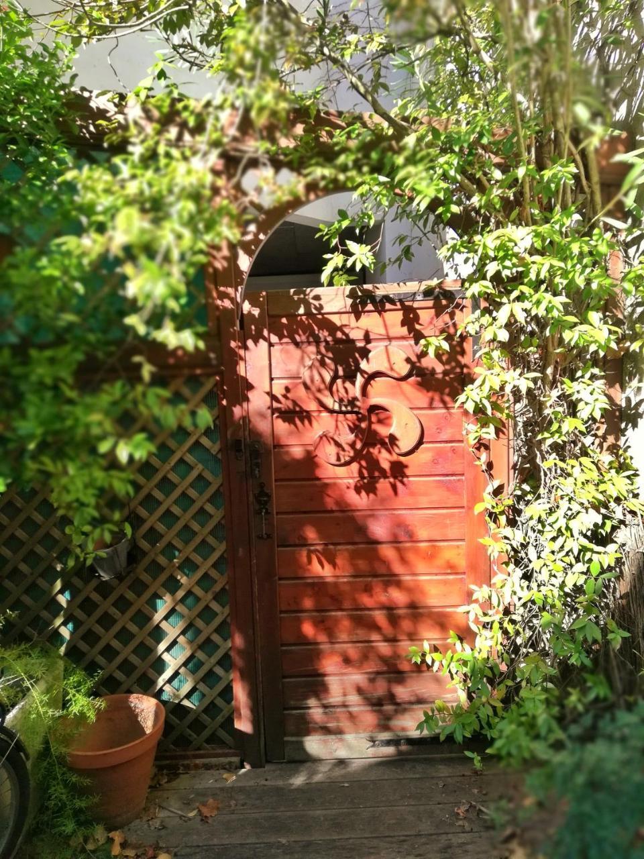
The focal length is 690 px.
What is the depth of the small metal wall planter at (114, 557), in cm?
272.3
